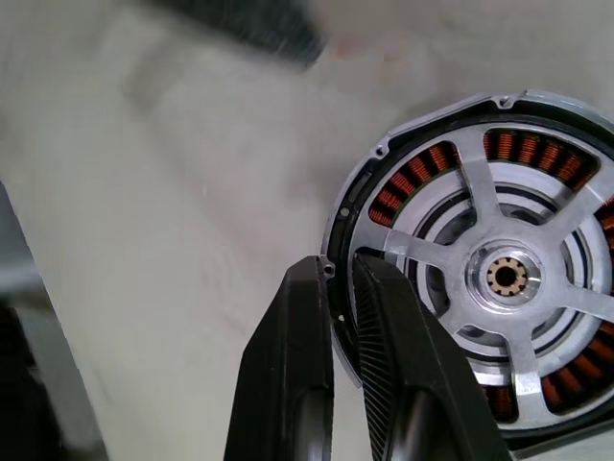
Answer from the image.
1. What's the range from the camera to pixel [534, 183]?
9.7 cm.
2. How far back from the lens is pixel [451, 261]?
9.7 cm.
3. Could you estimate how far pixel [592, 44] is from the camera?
10.5 cm.
